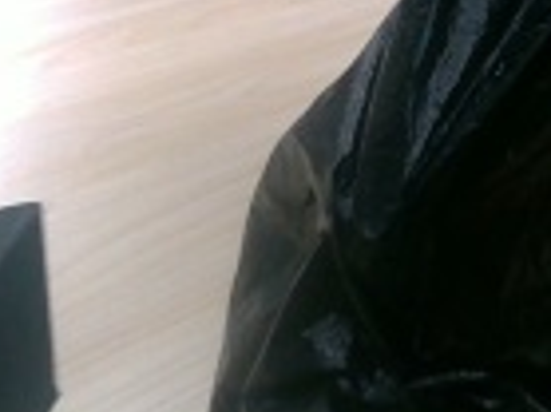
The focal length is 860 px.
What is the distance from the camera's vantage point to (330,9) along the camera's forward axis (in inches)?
21.04

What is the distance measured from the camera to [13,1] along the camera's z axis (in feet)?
1.52

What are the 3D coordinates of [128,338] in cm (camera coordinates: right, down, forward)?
(-5.0, 4.6, 29.4)

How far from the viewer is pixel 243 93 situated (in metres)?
0.43

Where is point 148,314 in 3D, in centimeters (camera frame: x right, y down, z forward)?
(-4.5, 3.8, 30.4)

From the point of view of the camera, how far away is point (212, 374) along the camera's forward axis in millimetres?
288

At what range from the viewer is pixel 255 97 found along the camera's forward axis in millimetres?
435

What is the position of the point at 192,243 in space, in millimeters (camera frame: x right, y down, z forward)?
(-33, 15, 339)

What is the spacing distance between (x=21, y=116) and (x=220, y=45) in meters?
0.13

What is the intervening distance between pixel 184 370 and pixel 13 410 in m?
0.20

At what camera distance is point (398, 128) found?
146 mm

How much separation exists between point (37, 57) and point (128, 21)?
6.6 cm

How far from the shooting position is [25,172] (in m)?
0.35

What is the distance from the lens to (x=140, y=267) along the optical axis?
12.70 inches

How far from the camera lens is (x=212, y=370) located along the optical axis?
0.29 metres
